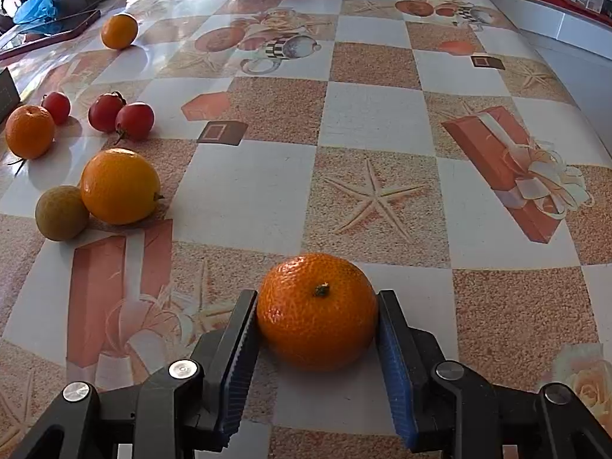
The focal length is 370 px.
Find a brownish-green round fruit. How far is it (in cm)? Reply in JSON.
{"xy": [62, 213], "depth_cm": 13.1}
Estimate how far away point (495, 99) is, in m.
0.21
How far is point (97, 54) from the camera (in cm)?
27.5
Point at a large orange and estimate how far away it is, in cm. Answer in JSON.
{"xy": [120, 187], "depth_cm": 13.3}
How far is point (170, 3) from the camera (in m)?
0.35
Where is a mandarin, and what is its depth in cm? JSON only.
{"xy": [317, 311], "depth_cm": 9.6}
